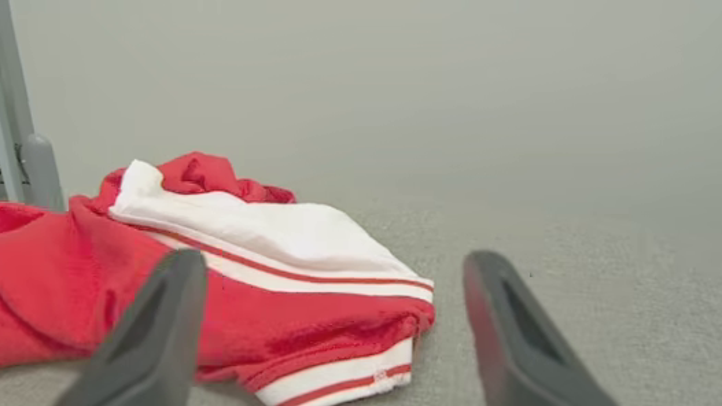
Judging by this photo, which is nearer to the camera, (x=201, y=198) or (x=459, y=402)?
(x=459, y=402)

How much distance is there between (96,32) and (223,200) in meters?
0.57

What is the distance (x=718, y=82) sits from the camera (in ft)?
2.12

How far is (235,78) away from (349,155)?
0.533ft

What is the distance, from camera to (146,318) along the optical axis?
86mm

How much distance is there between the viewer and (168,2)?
77.6cm

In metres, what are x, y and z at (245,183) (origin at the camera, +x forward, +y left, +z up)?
(0.423, 0.075, 0.011)

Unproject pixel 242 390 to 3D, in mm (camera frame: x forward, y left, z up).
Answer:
(283, 52, -81)

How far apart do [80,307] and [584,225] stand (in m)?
0.31

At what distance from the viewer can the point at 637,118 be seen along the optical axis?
0.68 metres

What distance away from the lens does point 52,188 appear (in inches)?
37.47

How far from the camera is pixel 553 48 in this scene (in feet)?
2.23

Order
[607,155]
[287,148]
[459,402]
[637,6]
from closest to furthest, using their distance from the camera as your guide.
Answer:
[459,402] → [637,6] → [607,155] → [287,148]

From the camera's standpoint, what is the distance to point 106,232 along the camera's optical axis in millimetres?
311

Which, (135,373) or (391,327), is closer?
(135,373)

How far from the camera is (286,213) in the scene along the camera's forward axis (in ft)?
1.15

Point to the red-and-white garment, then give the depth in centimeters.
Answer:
[284, 299], 29.2 centimeters

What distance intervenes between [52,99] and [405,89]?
48.1 cm
